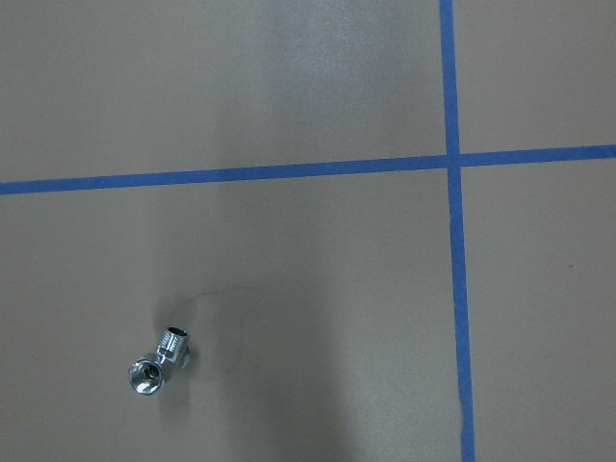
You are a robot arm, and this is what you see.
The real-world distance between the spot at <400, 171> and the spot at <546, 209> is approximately 11.3 cm.
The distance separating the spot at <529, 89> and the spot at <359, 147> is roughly 13.6 cm.
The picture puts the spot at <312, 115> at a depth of 35.3 cm.
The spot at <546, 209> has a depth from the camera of 33.6 cm.
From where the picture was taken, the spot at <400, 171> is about 34.6 cm away.
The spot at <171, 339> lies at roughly 32.2 cm from the camera.
